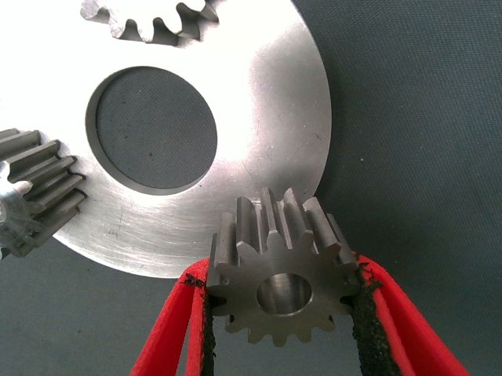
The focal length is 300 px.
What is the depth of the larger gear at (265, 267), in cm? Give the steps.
Real size ≈ 3.9 cm
Edge pixels: (209, 267), (357, 267)
Size in the image = 357 − 209 = 148 px
Depth = focal length × real size ÷ size in the image = 300 × 3.9 ÷ 148 = 7.9 cm
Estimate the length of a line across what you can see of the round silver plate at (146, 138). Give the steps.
Real size ≈ 11.1 cm
Edge pixels: (43, 138), (329, 138)
Size in the image = 329 − 43 = 286 px
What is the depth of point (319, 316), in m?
0.085
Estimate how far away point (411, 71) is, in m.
0.114
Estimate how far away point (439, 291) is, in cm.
15.6
